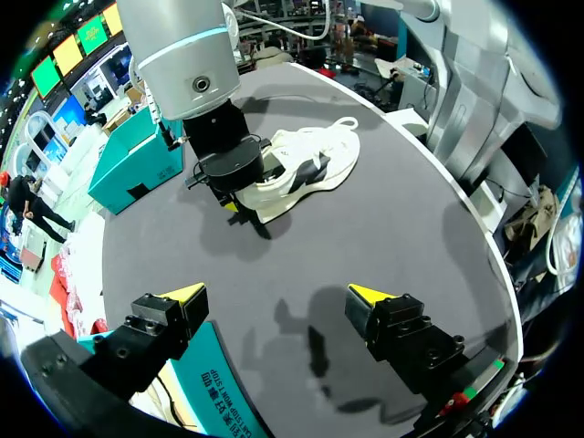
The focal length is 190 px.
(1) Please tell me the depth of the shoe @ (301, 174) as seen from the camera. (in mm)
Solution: Close to 324 mm.
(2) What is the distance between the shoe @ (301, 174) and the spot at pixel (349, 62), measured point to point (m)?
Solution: They're about 3.481 m apart.
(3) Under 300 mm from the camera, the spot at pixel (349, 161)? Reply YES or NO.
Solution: NO
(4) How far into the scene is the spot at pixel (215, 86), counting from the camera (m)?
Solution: Depth: 0.141 m.
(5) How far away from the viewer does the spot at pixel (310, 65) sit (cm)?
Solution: That's 231.4 cm.
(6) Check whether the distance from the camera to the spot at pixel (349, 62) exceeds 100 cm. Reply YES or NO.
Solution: YES
